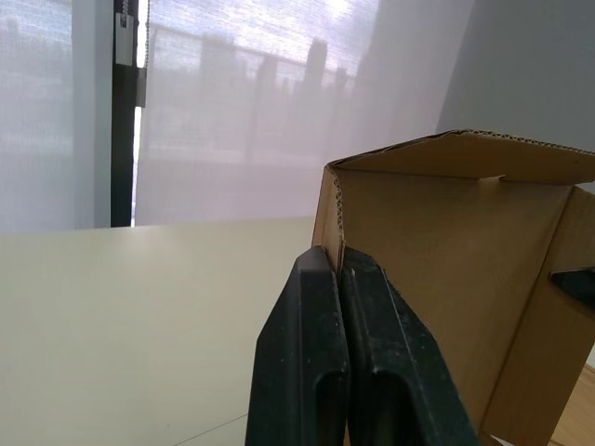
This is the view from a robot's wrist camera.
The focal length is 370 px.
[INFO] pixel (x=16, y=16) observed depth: 54.8 cm
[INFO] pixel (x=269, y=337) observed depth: 6.4 cm
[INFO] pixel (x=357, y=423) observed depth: 6.2 cm
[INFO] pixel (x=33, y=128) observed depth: 62.3 cm
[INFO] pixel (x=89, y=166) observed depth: 69.1 cm
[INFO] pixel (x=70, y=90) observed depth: 62.2 cm
